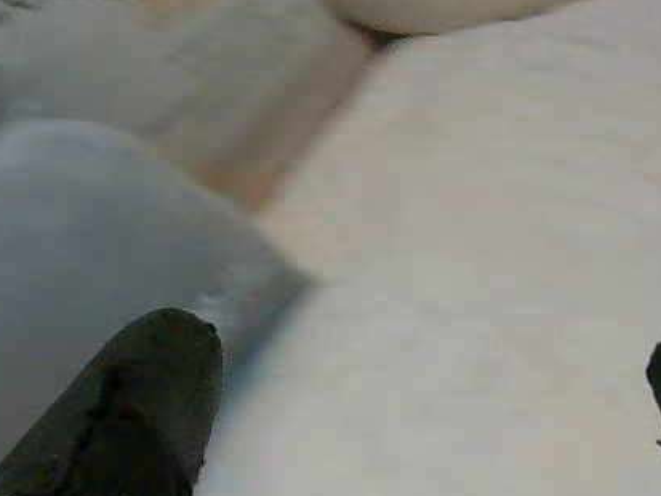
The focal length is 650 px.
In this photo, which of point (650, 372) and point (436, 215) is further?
point (436, 215)

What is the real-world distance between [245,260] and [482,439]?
205mm

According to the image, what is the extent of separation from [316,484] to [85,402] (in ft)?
0.953

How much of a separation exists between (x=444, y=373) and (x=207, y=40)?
0.507 meters

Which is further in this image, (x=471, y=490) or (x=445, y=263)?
(x=445, y=263)

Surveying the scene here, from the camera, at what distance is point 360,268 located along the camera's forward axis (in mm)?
523

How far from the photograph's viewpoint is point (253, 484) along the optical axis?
35.6cm

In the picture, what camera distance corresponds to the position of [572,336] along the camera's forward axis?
0.373 meters

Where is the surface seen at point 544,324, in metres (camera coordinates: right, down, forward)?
(0.132, 0.047, 0.390)

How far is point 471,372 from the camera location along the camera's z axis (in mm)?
374

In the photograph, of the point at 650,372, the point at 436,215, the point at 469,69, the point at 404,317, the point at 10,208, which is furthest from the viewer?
the point at 469,69

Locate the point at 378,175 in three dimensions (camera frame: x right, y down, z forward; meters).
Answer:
(0.052, -0.076, 0.692)

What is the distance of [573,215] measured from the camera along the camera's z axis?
1.602 feet

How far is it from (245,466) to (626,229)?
30.4 cm

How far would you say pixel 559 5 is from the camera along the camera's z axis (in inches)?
39.22

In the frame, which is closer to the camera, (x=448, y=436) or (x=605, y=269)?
(x=448, y=436)

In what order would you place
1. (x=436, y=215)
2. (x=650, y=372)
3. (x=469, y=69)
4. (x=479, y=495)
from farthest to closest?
(x=469, y=69), (x=436, y=215), (x=479, y=495), (x=650, y=372)

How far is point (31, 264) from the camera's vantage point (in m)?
0.354

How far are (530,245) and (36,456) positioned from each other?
443mm

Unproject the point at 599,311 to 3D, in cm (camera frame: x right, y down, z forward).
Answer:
(16.4, 3.9, 38.4)

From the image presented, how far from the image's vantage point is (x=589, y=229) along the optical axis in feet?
1.524

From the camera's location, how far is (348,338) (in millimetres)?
444

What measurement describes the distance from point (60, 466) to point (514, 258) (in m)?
0.431
